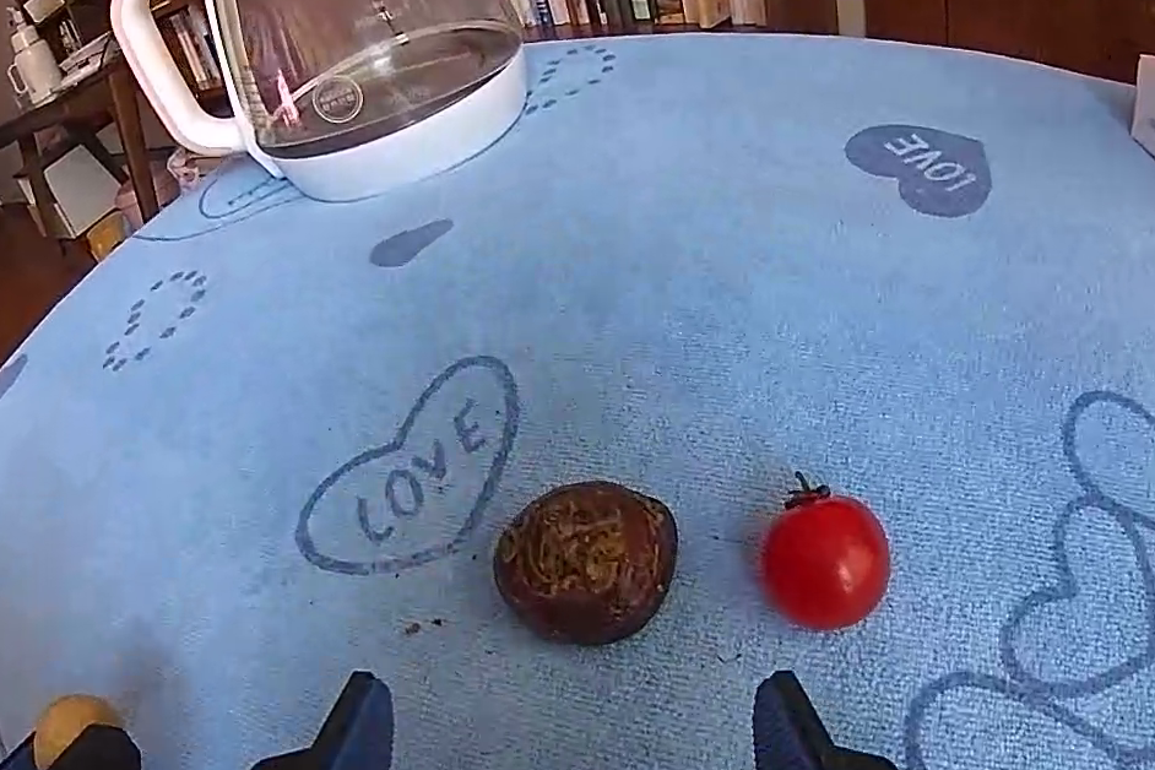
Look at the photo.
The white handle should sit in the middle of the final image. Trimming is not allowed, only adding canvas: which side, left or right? left
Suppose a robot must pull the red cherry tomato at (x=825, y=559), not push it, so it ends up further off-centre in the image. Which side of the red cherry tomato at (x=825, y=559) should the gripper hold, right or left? right
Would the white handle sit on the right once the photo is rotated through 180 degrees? yes
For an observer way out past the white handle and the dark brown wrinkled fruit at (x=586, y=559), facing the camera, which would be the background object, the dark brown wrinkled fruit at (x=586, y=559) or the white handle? the dark brown wrinkled fruit
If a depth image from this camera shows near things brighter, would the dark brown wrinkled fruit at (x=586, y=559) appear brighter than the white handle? yes
